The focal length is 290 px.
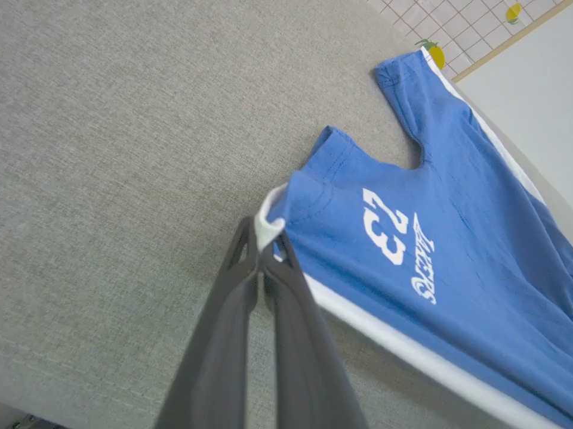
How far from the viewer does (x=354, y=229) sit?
14.4 cm

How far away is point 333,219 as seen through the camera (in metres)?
0.140

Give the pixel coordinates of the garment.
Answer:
[436, 250]

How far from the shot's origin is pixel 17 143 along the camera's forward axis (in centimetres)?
11.8

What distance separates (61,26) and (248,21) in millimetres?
124

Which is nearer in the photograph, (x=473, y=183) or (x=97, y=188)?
(x=97, y=188)

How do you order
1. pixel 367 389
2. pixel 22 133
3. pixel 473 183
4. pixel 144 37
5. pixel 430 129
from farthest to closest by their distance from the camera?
pixel 473 183 → pixel 430 129 → pixel 367 389 → pixel 144 37 → pixel 22 133

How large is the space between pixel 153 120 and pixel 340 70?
0.544 feet

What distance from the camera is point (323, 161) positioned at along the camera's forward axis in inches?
7.12

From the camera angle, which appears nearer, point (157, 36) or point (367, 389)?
point (157, 36)

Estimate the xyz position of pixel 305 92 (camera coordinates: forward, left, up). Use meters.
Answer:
(0.215, -0.013, 0.091)

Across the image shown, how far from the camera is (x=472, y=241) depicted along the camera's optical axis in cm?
26.4

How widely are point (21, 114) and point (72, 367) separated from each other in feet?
0.392

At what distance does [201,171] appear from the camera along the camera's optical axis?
16.0 cm

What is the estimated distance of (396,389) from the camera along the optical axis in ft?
0.660

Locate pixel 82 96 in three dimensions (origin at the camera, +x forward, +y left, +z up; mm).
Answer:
(136, 105, 62)

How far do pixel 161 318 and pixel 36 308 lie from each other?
0.054 metres

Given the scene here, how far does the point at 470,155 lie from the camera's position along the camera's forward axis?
32.4 cm
